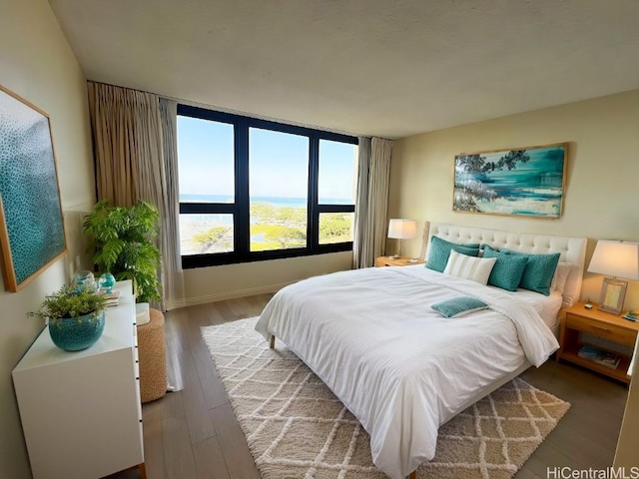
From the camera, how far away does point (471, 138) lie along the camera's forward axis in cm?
376

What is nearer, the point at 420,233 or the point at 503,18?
the point at 503,18

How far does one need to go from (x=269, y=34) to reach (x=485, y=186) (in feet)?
10.1

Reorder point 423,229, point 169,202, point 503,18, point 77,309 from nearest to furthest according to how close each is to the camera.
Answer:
point 77,309, point 503,18, point 169,202, point 423,229

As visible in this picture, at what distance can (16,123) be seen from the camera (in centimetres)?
118

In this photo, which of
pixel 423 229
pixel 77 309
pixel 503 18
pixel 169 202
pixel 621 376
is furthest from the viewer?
pixel 423 229

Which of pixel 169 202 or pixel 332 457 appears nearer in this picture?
pixel 332 457

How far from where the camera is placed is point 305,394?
213 centimetres

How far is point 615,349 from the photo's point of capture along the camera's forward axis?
2631 millimetres

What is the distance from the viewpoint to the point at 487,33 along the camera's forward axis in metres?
1.75

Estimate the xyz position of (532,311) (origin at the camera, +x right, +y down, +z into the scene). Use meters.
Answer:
(1.73, 0.59, 2.32)

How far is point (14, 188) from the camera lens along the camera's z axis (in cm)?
113

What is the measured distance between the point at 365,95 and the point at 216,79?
1.43 meters

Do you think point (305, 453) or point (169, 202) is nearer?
point (305, 453)

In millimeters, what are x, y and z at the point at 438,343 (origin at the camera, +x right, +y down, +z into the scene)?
(703, 614, 1686)

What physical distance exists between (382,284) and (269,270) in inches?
81.2

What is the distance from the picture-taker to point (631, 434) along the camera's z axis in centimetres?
90

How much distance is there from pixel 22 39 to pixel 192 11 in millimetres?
818

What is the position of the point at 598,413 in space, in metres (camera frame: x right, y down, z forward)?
(1.94, 1.21, 1.99)

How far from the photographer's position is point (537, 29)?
169cm

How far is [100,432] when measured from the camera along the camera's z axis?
1.29 m

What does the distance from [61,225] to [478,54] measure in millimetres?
2911

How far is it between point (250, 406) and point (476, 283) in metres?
2.38
